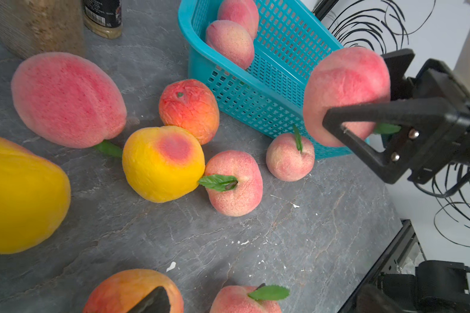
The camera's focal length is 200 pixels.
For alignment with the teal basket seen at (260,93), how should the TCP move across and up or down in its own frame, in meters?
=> The alignment correction needed for the teal basket seen at (260,93) in the gripper frame is 0.004 meters left and 0.065 meters up.
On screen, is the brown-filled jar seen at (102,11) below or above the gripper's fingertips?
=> In the image, the brown-filled jar seen at (102,11) is above the gripper's fingertips.
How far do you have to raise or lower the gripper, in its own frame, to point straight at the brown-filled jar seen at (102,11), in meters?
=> The up/down move of the end effector in its own frame that lines it up with the brown-filled jar seen at (102,11) is 0.146 meters up.
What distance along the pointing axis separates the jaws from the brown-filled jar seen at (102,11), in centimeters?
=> The forward distance from the fingertips along the tool axis to the brown-filled jar seen at (102,11) is 22.2 centimeters.
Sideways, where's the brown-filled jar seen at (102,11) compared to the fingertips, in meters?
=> Laterally, the brown-filled jar seen at (102,11) lies away from the gripper tips by 0.182 meters left.
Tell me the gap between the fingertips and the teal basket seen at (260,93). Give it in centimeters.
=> Straight-line range from the fingertips to the teal basket seen at (260,93): 23.2 centimeters.
